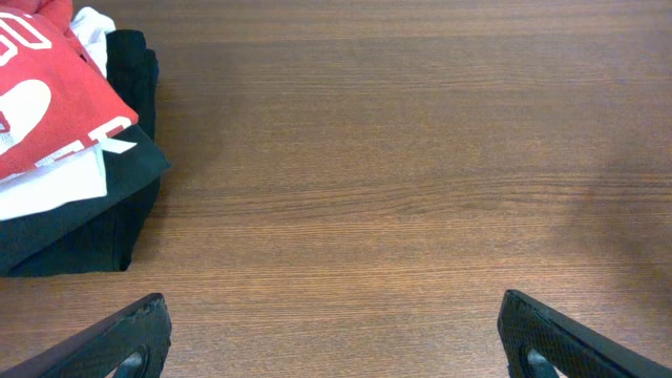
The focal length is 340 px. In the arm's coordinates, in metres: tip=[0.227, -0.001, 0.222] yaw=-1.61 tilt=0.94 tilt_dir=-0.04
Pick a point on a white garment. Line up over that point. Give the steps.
White garment: at (66, 182)
Where the gripper would land: (334, 350)
Error right in the picture ≈ -0.215 m
Error up in the picture ≈ 0.114 m
Picture right, in the arm's axes = (cos(yaw), sin(yaw)) = (cos(-1.61), sin(-1.61)) = (-0.039, -0.999)
Picture up, in the arm's axes = (-sin(yaw), cos(yaw)) = (0.999, -0.039)
Move = error right × picture right + error up × picture up = -0.215 × (-0.039, -0.999) + 0.114 × (0.999, -0.039) = (0.122, 0.210) m
New position = tip + move = (0.227, -0.001) + (0.122, 0.210) = (0.349, 0.209) m
Distance to move = √(0.122² + 0.210²) = 0.243 m
Lined up already (within 0.02 m)? 0.243 ≥ 0.02, so no
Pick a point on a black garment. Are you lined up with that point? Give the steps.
Black garment: at (95, 250)
Where the gripper would land: (334, 350)
Error right in the picture ≈ -0.215 m
Error up in the picture ≈ 0.077 m
Picture right, in the arm's axes = (cos(yaw), sin(yaw)) = (cos(-1.61), sin(-1.61)) = (-0.039, -0.999)
Picture up, in the arm's axes = (-sin(yaw), cos(yaw)) = (0.999, -0.039)
Move = error right × picture right + error up × picture up = -0.215 × (-0.039, -0.999) + 0.077 × (0.999, -0.039) = (0.085, 0.212) m
New position = tip + move = (0.227, -0.001) + (0.085, 0.212) = (0.312, 0.211) m
Distance to move = √(0.085² + 0.212²) = 0.228 m
Lined up (within 0.02 m)? 0.228 ≥ 0.02, so no
